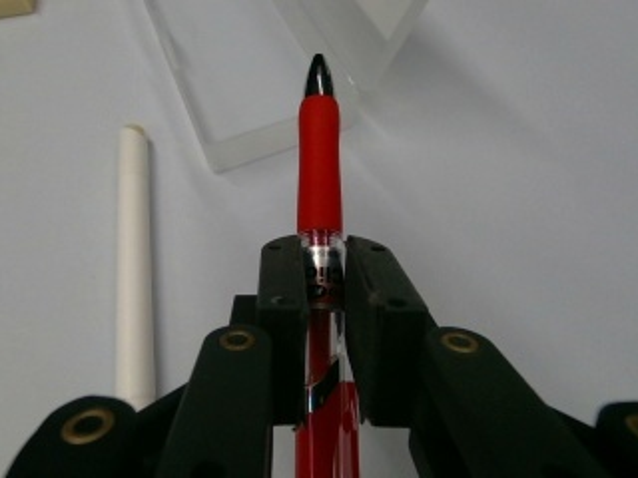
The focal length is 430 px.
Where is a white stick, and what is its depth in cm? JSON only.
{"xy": [134, 357], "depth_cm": 14.8}
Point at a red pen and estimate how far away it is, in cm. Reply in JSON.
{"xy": [327, 433], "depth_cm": 8.7}
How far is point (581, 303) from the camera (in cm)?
15.4
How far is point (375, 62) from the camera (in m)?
0.181
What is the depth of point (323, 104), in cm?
11.1
